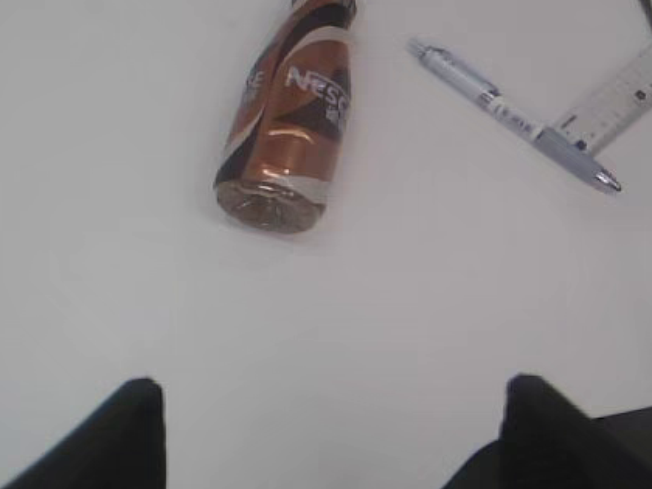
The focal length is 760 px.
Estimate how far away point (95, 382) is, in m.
0.380
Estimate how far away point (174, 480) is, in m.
0.370
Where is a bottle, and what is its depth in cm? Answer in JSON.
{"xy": [281, 151], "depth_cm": 36.9}
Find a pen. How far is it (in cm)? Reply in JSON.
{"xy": [436, 61], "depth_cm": 45.2}
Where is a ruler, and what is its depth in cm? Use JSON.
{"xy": [599, 117], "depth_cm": 45.7}
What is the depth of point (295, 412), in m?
0.386
